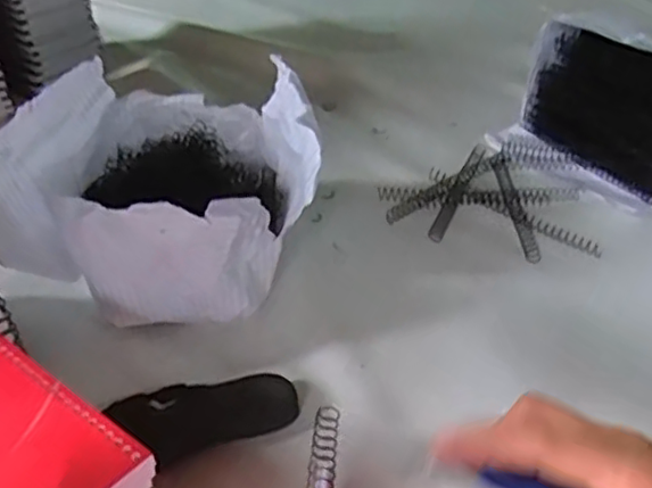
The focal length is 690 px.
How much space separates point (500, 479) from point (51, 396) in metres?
0.222

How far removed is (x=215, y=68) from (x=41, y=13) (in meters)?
0.220

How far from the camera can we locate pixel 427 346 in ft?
1.605

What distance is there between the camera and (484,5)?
1.094 metres

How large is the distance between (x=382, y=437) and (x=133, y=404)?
0.155 metres

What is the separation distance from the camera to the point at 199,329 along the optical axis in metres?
0.503

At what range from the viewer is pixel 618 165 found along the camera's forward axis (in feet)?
2.036

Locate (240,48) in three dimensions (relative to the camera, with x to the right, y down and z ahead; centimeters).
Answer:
(-10.8, -24.8, 87.8)

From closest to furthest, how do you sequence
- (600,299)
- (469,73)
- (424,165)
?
(600,299) → (424,165) → (469,73)

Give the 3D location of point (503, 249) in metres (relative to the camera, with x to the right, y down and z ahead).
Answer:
(0.147, 0.005, 0.564)

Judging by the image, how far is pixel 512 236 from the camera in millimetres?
573

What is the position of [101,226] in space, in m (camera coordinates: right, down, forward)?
(-0.142, -0.011, 0.449)

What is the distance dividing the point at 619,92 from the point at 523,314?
0.844ft

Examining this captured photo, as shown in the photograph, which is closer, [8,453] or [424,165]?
[8,453]

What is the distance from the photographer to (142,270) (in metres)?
0.466

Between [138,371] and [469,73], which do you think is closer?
[138,371]

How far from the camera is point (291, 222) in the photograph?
1.695 feet

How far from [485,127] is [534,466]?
494 mm

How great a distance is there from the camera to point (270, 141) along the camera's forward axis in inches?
23.17

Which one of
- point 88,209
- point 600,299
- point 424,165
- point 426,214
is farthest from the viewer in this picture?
point 424,165

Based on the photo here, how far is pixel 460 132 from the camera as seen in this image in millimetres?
709

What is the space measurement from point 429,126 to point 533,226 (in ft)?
0.647

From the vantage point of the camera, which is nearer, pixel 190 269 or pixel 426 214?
pixel 190 269
